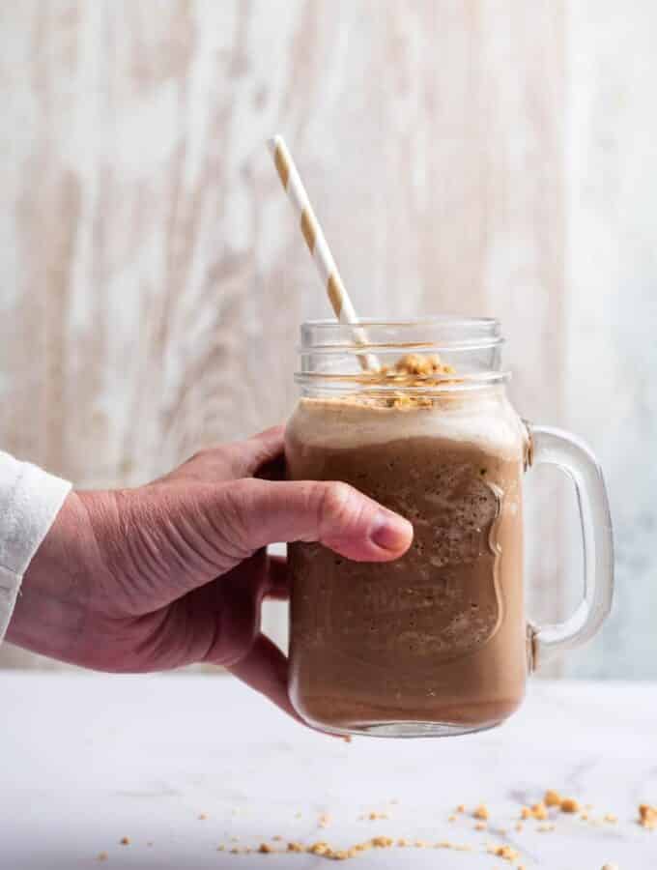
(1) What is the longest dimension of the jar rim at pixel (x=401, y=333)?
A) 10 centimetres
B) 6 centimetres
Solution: B
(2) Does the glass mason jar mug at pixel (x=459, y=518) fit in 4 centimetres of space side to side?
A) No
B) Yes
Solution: A
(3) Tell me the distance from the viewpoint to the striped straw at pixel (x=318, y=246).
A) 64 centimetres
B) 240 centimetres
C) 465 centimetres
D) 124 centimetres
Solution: A
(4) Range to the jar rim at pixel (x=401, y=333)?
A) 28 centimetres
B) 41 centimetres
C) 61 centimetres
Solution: C
